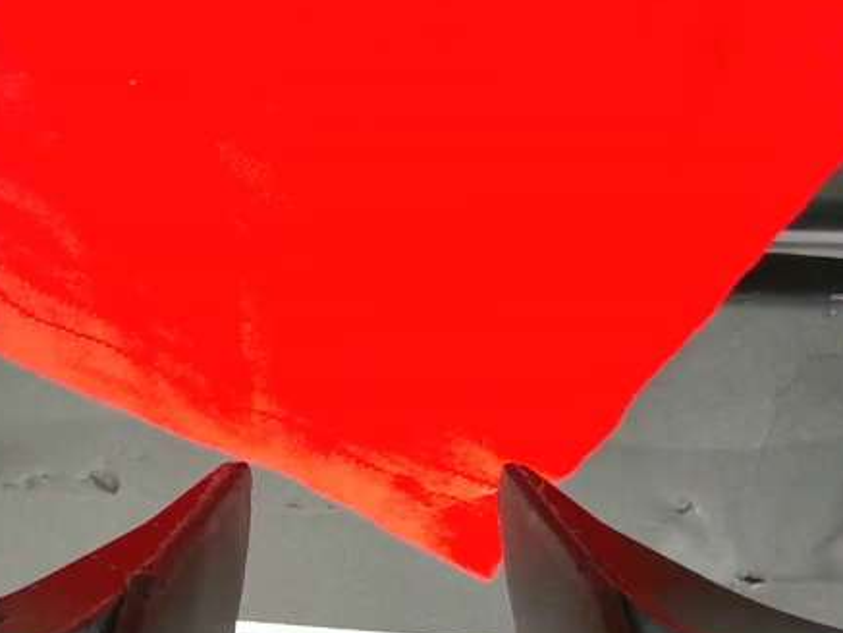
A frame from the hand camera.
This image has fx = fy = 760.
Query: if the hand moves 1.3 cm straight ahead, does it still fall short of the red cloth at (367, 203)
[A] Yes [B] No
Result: A
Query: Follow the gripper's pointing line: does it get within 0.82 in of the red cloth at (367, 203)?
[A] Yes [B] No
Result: B
